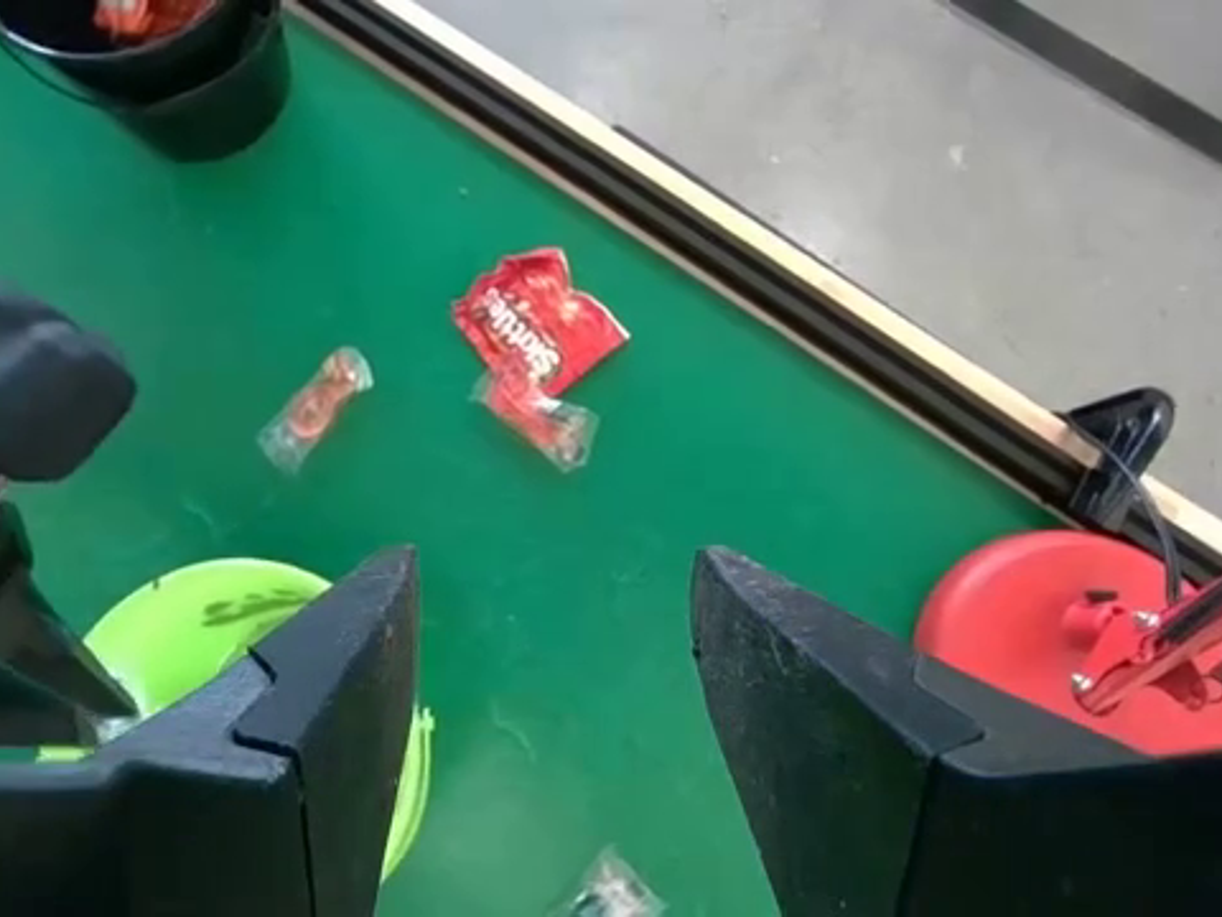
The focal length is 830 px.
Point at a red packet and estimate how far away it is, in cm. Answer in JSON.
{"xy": [543, 332], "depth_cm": 45.1}
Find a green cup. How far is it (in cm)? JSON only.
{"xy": [182, 627], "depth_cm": 37.6}
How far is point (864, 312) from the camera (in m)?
0.445
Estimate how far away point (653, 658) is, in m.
0.424
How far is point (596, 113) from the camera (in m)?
1.403
